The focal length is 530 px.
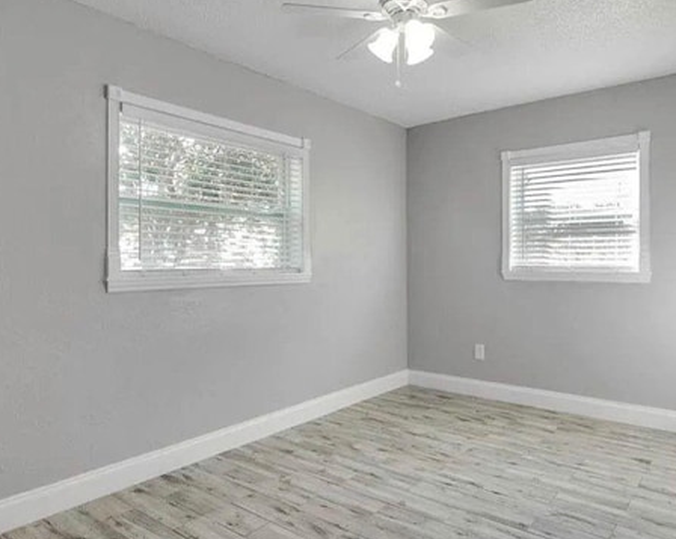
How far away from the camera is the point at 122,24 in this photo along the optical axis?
274 cm

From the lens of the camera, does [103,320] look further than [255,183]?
No

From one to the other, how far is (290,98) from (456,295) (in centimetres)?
215

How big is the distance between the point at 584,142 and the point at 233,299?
276 centimetres

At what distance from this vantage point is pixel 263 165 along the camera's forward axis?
3.54 meters

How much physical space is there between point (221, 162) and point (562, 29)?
2093 millimetres

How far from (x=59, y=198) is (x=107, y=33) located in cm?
89

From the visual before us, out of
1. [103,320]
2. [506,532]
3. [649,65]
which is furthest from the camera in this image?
[649,65]

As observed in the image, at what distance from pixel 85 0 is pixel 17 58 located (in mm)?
449

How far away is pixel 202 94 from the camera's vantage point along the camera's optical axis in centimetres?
315

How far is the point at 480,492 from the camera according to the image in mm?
2635

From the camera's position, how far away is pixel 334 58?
3234 mm

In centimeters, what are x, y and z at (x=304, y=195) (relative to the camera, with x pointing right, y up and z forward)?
(-24, 53, 378)

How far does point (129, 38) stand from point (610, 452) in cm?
360

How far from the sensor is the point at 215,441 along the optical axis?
320 cm

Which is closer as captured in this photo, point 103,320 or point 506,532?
point 506,532

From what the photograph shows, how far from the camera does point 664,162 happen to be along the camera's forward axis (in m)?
3.48

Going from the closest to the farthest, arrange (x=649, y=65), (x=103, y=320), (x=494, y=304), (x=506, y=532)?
(x=506, y=532), (x=103, y=320), (x=649, y=65), (x=494, y=304)

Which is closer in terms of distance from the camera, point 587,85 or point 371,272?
point 587,85

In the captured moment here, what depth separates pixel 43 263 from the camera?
2445 millimetres

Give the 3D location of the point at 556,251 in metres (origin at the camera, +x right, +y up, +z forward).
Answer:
(1.67, 0.14, 4.00)

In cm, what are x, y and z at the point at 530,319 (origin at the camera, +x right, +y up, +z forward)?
(152, -39, 412)

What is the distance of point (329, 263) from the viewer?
159 inches
